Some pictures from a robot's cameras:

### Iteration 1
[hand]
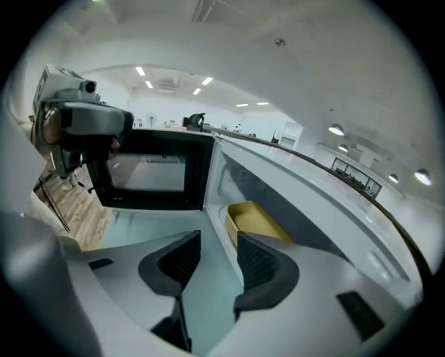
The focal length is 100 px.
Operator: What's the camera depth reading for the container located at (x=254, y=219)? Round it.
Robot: Its depth is about 27cm.
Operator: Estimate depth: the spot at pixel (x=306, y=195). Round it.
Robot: It's 8cm away.
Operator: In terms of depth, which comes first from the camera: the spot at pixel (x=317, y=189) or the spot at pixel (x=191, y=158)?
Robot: The spot at pixel (x=317, y=189), I think.

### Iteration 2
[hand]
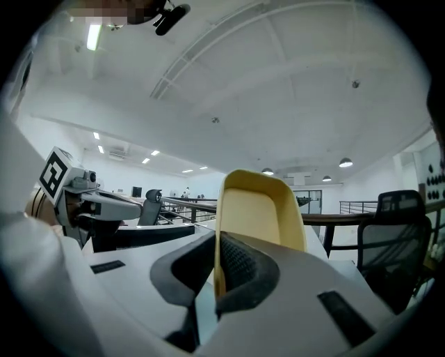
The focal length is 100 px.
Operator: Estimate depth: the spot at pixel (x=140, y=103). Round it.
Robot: Roughly 173cm.
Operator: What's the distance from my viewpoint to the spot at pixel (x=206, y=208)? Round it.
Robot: 112cm.
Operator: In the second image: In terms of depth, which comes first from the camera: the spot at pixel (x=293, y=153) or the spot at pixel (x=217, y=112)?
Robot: Going with the spot at pixel (x=217, y=112).
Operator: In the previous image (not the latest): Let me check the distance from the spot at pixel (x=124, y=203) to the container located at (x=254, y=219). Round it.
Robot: 40cm
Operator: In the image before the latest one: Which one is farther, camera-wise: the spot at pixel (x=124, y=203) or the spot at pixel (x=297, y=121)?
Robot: I'd go with the spot at pixel (x=297, y=121).
